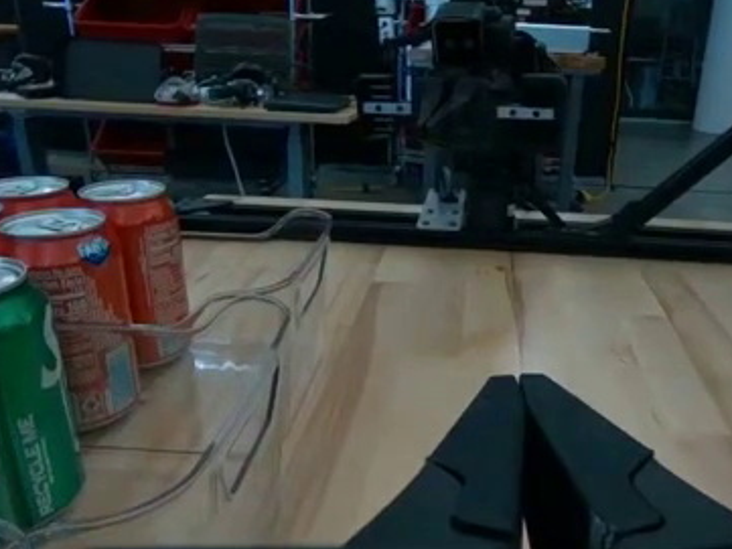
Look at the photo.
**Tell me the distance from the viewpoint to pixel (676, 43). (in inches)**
165.8 inches

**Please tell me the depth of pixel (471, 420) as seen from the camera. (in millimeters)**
85 millimeters

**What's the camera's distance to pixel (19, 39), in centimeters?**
400.4 centimeters

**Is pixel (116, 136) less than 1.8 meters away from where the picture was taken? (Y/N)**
N

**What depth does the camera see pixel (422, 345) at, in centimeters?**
52.1 centimeters

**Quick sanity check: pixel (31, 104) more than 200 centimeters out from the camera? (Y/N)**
Y

